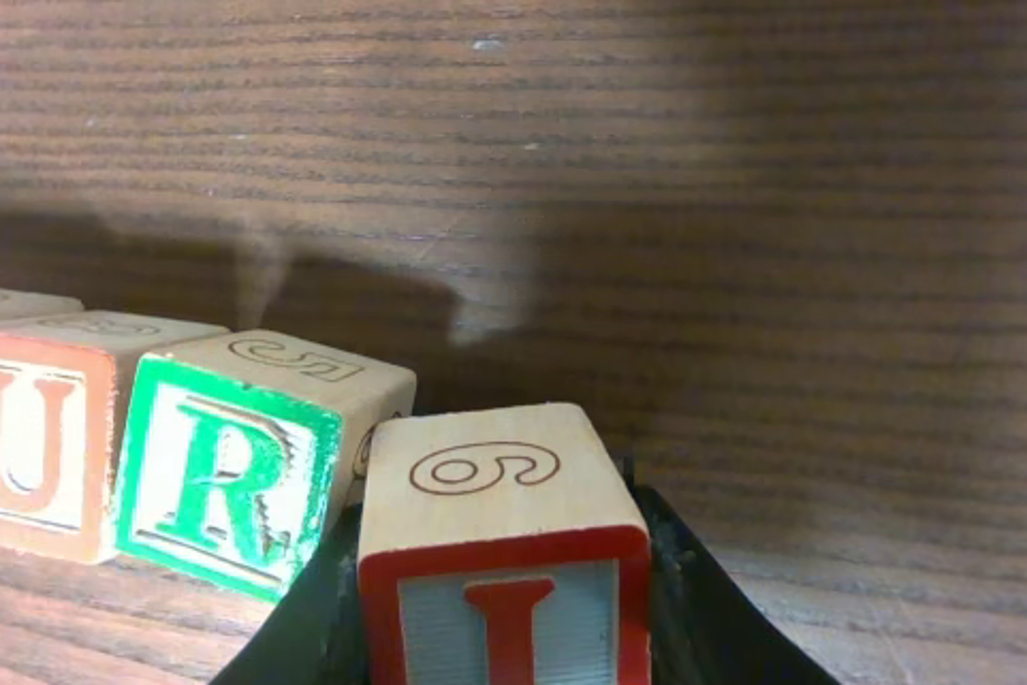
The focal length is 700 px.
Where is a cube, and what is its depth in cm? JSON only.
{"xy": [502, 536], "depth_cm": 7.1}
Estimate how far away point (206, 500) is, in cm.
8.9
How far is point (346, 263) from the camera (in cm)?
11.5
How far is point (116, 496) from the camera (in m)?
0.093
